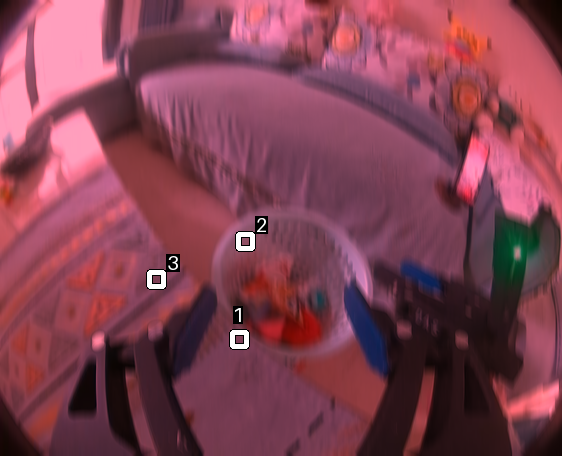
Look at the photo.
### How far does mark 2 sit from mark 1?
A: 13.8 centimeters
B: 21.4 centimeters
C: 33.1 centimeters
B

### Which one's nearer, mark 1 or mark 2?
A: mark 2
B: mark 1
B

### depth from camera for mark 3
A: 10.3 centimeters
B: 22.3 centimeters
B

